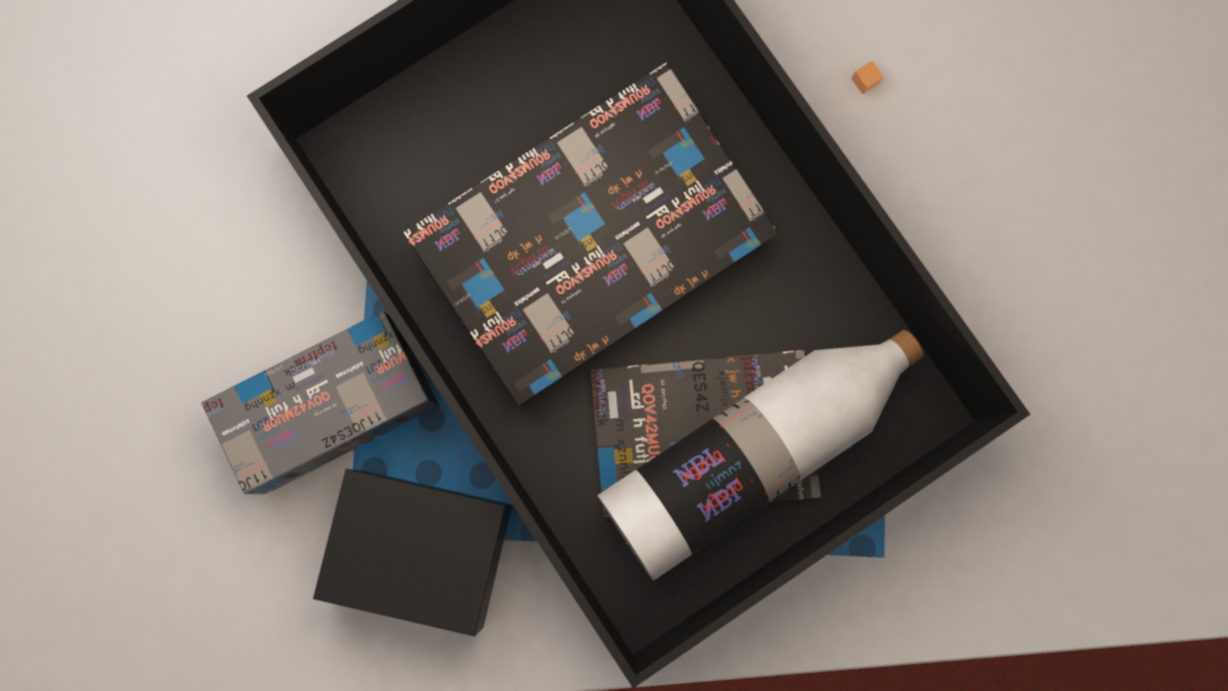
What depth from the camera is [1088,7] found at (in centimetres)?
113.2

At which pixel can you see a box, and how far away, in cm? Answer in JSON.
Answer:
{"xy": [590, 233], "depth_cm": 103.3}

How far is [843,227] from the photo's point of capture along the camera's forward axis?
42.76 inches

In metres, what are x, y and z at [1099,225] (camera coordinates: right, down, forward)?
(0.465, -0.115, 1.105)

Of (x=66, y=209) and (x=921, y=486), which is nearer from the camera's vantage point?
(x=921, y=486)

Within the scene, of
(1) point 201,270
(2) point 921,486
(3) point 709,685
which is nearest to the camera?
(2) point 921,486

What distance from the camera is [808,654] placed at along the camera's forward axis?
3.459 feet

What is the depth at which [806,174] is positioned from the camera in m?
1.090

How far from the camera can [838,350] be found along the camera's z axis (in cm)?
101.8

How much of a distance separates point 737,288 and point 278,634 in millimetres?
532

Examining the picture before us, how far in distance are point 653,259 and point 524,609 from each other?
342 millimetres

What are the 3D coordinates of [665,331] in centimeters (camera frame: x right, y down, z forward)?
(4.8, -1.3, 108.9)

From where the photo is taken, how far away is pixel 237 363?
1.089m

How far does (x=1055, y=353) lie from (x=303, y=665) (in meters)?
0.758

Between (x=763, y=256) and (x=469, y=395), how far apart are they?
30.8 cm

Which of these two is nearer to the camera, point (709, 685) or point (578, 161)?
point (578, 161)

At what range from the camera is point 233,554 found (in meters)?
1.066

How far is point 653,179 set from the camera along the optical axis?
1.038 metres
